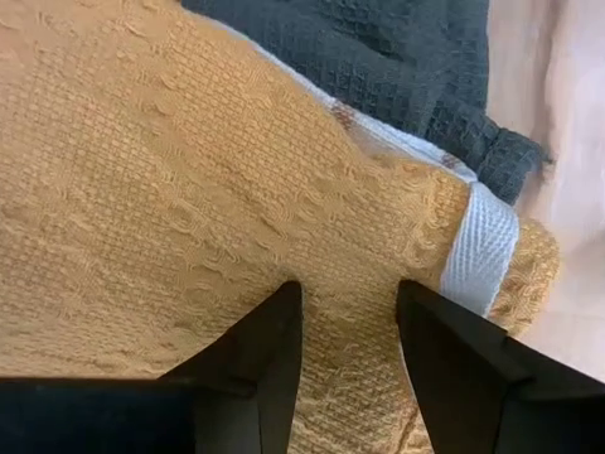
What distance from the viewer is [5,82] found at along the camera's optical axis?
10.8cm

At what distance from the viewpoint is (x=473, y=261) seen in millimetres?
110

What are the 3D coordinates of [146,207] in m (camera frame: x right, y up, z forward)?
(-0.042, 0.005, 0.110)

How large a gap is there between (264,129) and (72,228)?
0.059 meters

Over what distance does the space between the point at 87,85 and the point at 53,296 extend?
5.8 centimetres

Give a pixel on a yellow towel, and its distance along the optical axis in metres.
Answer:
(122, 189), 0.110 metres

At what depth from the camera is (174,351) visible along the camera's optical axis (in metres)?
0.113

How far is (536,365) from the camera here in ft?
0.201

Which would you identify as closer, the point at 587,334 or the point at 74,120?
the point at 74,120

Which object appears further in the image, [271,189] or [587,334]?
[587,334]

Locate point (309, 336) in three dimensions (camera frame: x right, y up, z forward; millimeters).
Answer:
(2, -30, 112)

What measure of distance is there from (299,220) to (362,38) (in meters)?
0.065

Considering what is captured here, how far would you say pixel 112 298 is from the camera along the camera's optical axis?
0.112 m

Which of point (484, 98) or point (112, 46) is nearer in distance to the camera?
point (112, 46)

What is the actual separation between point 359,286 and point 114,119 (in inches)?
3.18

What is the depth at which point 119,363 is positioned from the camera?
114mm

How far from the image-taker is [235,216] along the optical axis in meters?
0.111

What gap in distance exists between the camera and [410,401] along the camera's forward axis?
0.112 m
